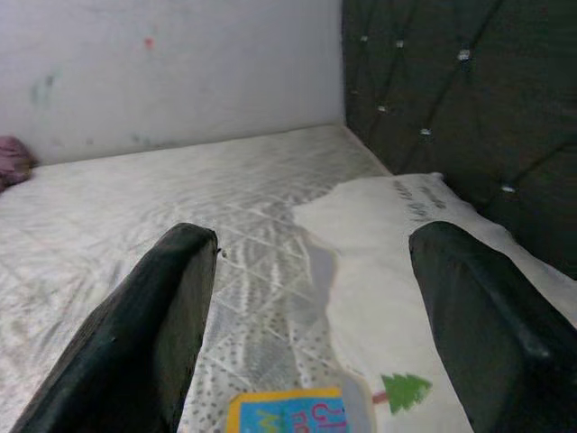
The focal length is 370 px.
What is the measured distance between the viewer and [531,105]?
0.509 metres

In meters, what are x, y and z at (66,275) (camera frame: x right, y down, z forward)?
(-0.488, 0.136, 0.799)

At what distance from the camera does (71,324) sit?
667 mm

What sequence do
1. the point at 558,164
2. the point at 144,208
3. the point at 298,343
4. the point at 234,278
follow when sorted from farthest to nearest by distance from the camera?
the point at 144,208, the point at 234,278, the point at 298,343, the point at 558,164

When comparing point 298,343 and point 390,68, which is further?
point 390,68

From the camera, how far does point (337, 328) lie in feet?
1.546

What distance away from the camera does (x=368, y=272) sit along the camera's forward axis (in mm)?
492

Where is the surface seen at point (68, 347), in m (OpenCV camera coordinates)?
(-0.036, 0.022, 0.059)

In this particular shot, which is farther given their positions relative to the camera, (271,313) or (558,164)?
(271,313)

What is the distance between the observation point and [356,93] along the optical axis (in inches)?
49.46

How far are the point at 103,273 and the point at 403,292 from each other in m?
0.644

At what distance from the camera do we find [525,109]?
1.710 feet

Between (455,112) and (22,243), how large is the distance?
1.072 m

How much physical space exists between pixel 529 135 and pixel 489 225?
0.456 ft

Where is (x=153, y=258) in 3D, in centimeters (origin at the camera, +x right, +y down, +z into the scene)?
(-2.8, 0.9, 7.6)

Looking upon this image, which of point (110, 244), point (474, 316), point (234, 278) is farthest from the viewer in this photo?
point (110, 244)

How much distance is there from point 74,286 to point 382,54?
935 mm

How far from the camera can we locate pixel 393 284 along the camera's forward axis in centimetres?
45.8

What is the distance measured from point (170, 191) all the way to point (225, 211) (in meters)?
0.247

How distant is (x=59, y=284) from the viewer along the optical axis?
774 mm

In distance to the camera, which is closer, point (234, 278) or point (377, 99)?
point (234, 278)

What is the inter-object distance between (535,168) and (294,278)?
0.439 meters

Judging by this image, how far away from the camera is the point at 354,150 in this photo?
4.055ft
